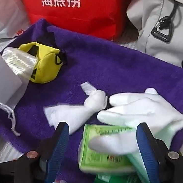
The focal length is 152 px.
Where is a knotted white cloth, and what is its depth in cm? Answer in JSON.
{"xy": [75, 110], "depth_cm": 19.3}
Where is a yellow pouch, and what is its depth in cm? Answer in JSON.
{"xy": [45, 64], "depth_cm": 22.6}
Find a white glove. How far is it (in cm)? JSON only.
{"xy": [144, 106], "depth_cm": 16.7}
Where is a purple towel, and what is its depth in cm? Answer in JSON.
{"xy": [124, 67], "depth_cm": 25.1}
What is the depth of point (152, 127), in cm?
13.9
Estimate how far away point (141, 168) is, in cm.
12.7
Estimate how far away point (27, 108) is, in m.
0.21
